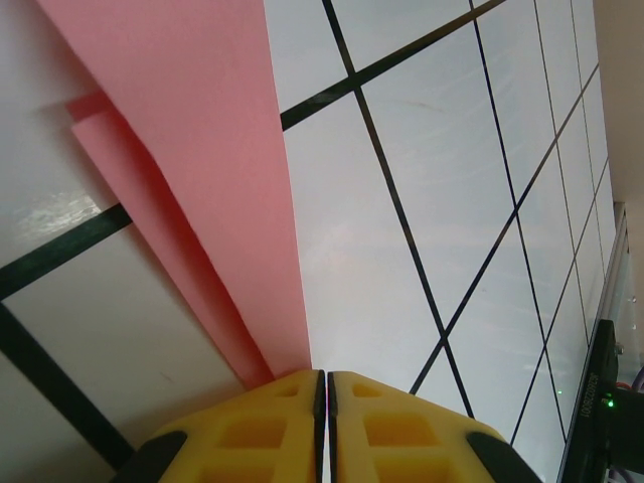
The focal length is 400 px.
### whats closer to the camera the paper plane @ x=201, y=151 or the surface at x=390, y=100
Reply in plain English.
The paper plane @ x=201, y=151, it seems.

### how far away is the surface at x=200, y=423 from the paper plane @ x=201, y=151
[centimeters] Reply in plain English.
The distance is about 4.9 cm.

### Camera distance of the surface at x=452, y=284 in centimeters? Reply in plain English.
Around 16.0 cm.

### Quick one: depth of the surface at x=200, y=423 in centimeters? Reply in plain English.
Around 6.6 cm.

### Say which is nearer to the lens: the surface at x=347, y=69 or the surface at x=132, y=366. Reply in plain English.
The surface at x=132, y=366 sits closer.

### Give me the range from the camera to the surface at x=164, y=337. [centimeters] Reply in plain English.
I'd estimate 7.5 cm.

